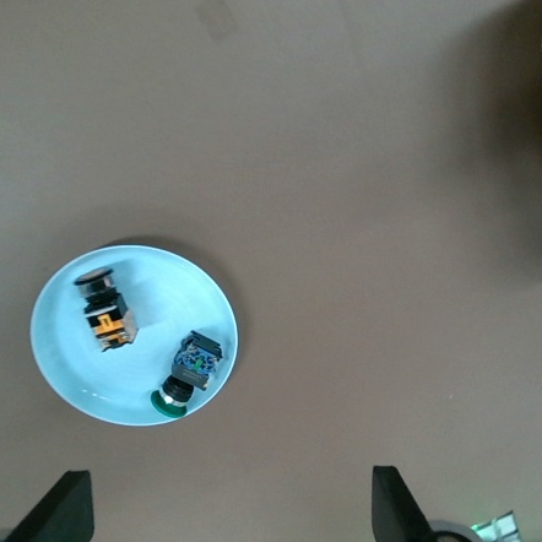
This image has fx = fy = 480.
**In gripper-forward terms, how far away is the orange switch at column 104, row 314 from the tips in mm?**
240

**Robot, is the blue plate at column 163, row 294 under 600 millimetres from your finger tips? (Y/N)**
Y

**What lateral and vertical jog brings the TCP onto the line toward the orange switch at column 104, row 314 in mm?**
left 126 and up 29

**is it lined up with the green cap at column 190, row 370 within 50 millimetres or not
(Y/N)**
N

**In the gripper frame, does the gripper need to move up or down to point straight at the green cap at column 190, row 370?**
down

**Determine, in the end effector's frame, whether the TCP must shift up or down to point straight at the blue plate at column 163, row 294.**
up

